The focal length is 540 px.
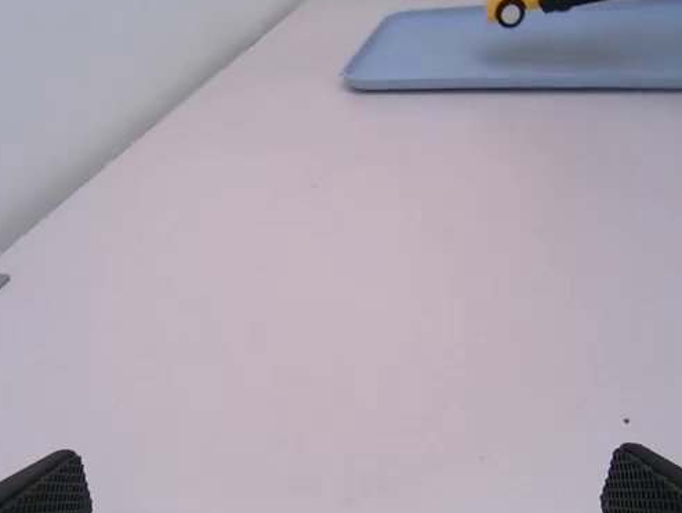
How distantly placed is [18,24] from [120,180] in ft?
0.440

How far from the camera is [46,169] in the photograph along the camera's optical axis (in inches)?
17.67

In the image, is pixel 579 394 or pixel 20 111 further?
pixel 20 111

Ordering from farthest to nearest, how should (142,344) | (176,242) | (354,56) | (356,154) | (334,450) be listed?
(354,56) → (356,154) → (176,242) → (142,344) → (334,450)

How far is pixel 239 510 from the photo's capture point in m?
0.210

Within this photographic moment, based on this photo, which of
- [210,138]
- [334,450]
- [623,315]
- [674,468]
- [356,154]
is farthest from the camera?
[210,138]

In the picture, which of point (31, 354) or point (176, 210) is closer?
point (31, 354)

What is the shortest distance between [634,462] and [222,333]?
238mm

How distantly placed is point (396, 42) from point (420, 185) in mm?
339

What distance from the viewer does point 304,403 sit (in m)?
0.250

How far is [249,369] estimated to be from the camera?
271mm

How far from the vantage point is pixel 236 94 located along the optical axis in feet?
1.933

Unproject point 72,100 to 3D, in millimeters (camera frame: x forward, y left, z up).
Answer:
(471, 232, 135)

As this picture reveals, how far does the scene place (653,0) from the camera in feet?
2.194

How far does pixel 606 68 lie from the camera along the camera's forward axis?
527 mm

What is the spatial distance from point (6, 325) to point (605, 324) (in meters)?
0.338

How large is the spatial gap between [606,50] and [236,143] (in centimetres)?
39.5

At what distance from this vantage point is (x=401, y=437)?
0.752 ft

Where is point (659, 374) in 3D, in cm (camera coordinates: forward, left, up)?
(24.1, -14.5, -5.4)

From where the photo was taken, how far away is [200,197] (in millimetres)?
418

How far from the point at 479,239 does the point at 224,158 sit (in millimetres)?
240

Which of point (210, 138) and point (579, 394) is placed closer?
point (579, 394)

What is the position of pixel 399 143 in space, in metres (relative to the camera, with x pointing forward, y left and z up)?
(0.453, -0.049, 0.094)
